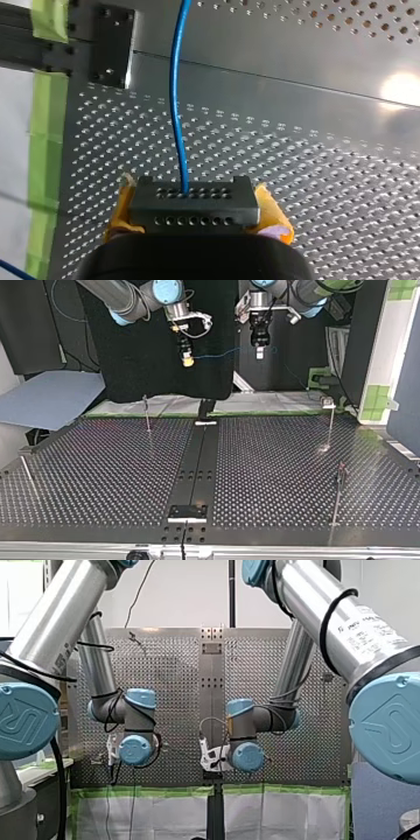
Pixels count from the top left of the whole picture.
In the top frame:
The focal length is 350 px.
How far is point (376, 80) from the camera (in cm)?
40.9
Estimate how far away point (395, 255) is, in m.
0.463
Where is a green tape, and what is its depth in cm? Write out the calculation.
Position in the image: (46, 117)
Edge pixels: (28, 173), (60, 176)
Size in the image = √((60 − 28)² + (176 − 173)²) = 32 px
Actual size ≈ 5.0 cm
Distance from the camera = focal length × actual size / size in the image = 350 × 5.0 / 32 = 54.7 cm
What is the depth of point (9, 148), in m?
0.528
